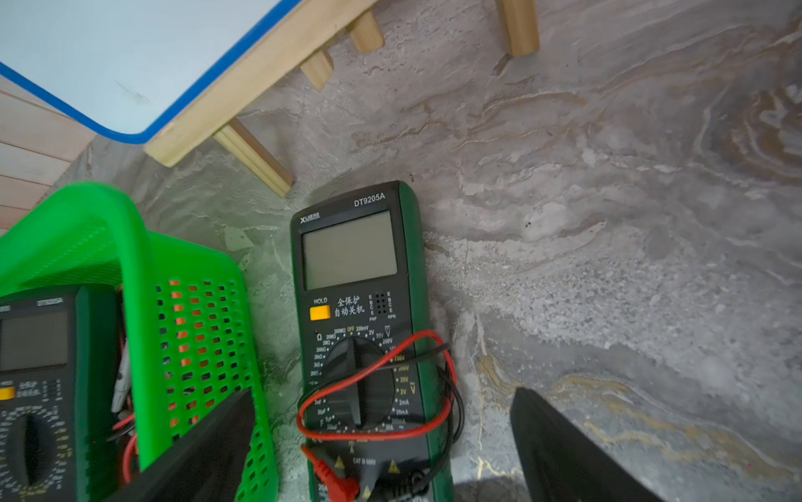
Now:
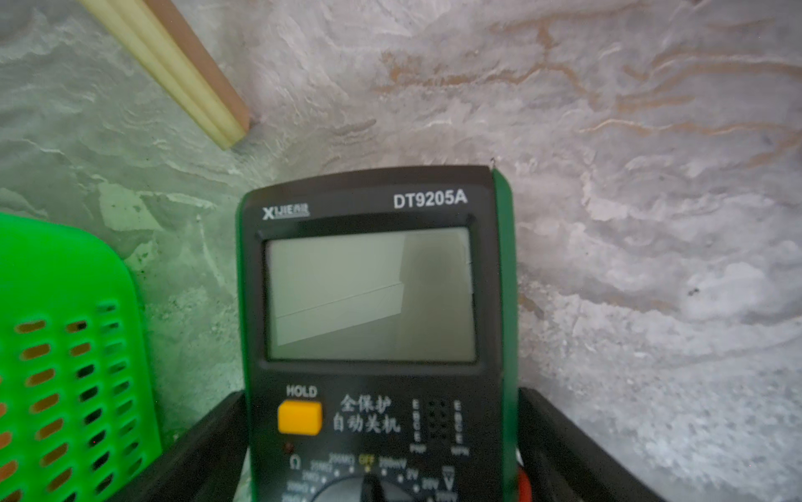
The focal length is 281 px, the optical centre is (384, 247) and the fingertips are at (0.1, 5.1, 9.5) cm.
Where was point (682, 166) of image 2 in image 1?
[507, 157]
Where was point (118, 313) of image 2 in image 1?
[235, 287]
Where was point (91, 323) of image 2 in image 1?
[226, 290]
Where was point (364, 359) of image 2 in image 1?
[348, 282]
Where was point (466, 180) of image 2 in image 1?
[384, 187]
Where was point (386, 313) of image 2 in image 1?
[357, 259]
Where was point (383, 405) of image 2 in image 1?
[356, 300]
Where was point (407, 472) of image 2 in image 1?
[369, 331]
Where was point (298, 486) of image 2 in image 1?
[321, 349]
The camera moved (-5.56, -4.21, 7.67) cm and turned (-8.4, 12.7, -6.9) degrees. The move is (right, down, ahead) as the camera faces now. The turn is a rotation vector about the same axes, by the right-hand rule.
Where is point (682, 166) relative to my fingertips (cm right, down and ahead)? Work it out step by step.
Match in image 1: (507, 157)
Lens distortion: small
Corrected for the turn = (507, 157) rotated by (8.4, -12.7, 6.9) degrees = (455, 130)
Disparity in x = 455 - 682 = -227 px
Pixels from centre = 455 - 384 = 71 px
Depth = (focal length * move right - pixels from centre * move ahead) / disparity = (281 * (-5.56) - 71 * 7.67) / (-227) = (-1562.36 - 544.57) / (-227) = -2106.93 / (-227) = 9.3 cm
Right of the camera ~ 10.0 cm
Down from the camera ~ -2.5 cm
From the fingertips = (right, down, depth) - fingertips = (10.0, -2.5, 9.3) - (0.1, 5.1, 9.5) = (9.9, -7.6, -0.2) cm
Between the fingers? no
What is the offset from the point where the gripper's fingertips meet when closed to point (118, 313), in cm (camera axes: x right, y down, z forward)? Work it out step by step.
Match in image 1: (235, 287)
Lens distortion: small
Corrected for the turn = (235, 287) rotated by (8.4, -12.7, 6.9) degrees = (142, 223)
Disparity in y = 223 - 313 = -90 px
Pixels from centre = 223 - 247 = -24 px
Depth = (focal length * move down - pixels from centre * move ahead) / disparity = (281 * (-4.21) - (-24) * 7.67) / (-90) = (-1183.01 - (-184.08)) / (-90) = -998.93 / (-90) = 11.1 cm
Right of the camera = (x - centre x) * depth / focal length = (118 - 384) * 11.1 / 281 = -10.5 cm
Down from the camera = (y - centre y) * depth / focal length = (313 - 247) * 11.1 / 281 = 2.6 cm
From the fingertips = (right, down, depth) - fingertips = (-10.5, 2.6, 11.1) - (0.1, 5.1, 9.5) = (-10.6, -2.5, 1.6) cm
Between the fingers? no
